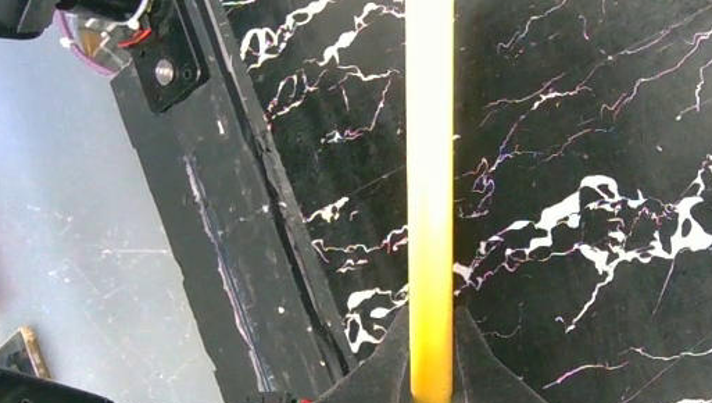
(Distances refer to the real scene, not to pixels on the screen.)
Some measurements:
est. distance the spot at pixel (29, 206) to the spot at pixel (453, 387) - 68.4cm
nearest to cam (the spot at pixel (453, 387)|the spot at pixel (29, 206)) - The spot at pixel (453, 387)
est. distance the spot at pixel (641, 42) to the spot at pixel (207, 186) - 34.6cm
estimated depth of the spot at pixel (641, 42) - 29.7cm
